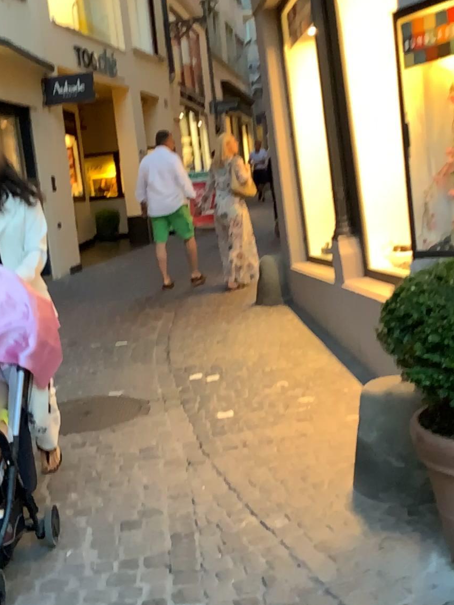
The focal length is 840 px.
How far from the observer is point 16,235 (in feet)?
11.8

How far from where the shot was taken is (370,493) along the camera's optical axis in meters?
3.33

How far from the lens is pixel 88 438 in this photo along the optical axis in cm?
457

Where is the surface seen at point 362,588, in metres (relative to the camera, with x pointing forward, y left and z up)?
(2.68, -0.43, -0.90)

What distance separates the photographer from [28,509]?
2.99 metres

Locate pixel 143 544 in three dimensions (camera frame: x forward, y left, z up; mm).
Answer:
(3181, 310, -905)

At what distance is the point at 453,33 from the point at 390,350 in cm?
123

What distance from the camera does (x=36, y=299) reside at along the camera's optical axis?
130 inches

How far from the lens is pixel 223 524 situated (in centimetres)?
330

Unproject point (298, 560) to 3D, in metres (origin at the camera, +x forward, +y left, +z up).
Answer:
(2.93, -0.25, -0.89)

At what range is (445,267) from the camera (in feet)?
8.85

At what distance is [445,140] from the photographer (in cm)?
333

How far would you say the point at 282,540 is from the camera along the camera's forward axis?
3.10m
